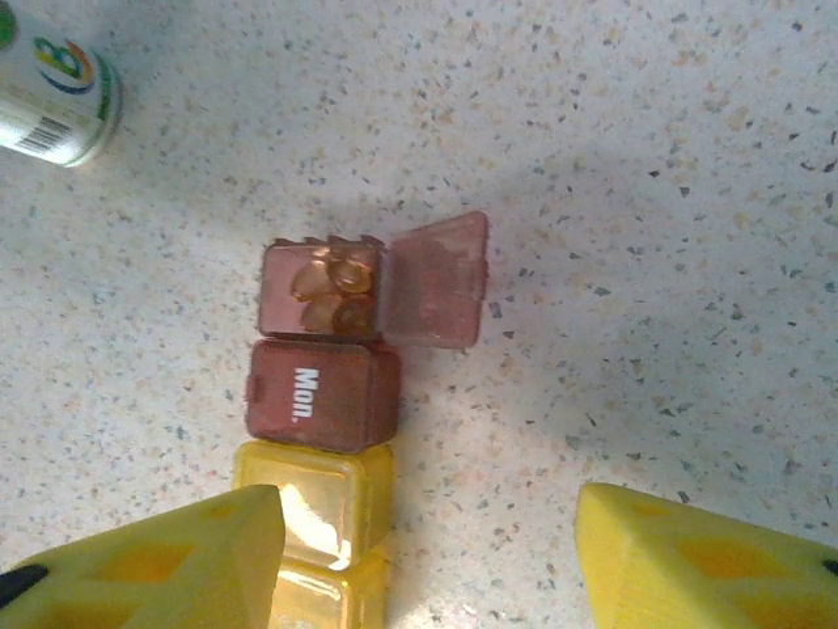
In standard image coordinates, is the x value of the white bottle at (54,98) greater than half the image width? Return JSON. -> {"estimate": "no"}
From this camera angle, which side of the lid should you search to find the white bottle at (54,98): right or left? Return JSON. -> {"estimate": "left"}
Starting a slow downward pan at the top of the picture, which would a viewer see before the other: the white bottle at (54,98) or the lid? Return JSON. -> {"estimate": "the white bottle"}
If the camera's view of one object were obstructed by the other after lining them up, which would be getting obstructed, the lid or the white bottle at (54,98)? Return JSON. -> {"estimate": "the white bottle"}
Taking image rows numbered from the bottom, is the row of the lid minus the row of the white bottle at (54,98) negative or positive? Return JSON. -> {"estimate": "negative"}
